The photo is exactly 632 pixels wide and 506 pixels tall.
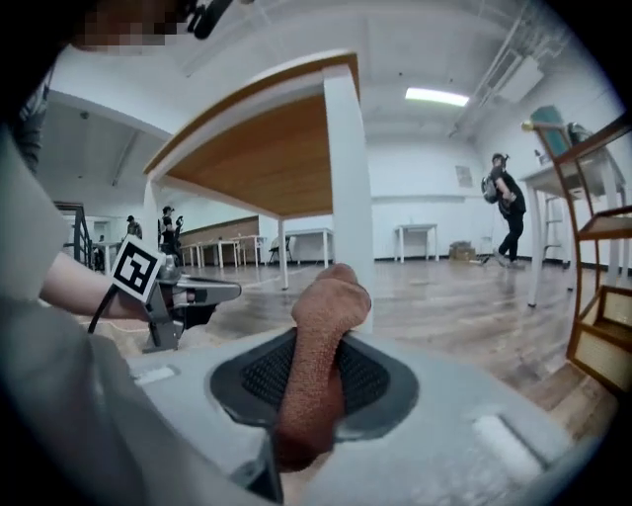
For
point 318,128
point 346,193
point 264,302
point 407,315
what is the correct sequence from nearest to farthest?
1. point 346,193
2. point 318,128
3. point 407,315
4. point 264,302

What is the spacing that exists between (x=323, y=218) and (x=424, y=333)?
3173mm

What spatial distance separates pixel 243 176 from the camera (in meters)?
0.58

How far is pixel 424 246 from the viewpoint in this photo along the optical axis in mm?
2954

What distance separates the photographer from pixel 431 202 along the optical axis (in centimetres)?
280.8

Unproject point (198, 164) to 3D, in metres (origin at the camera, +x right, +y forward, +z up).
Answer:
(-0.447, 0.421, 0.338)

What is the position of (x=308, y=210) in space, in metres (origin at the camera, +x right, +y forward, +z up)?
(-0.082, 1.275, 0.390)

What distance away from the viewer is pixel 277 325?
0.72m

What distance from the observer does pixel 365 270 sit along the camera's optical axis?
184 millimetres

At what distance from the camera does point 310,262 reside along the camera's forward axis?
371.2cm

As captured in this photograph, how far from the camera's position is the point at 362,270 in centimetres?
18.5

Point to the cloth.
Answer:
(321, 346)

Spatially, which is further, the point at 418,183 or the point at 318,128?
the point at 418,183

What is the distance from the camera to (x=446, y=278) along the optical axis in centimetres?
127.8

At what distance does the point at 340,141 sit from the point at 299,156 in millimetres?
388

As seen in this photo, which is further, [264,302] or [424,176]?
[424,176]

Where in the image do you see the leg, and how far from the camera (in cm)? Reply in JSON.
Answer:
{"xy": [349, 188], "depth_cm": 18.1}

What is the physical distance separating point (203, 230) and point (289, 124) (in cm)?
590.6

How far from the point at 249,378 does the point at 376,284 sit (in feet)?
4.85
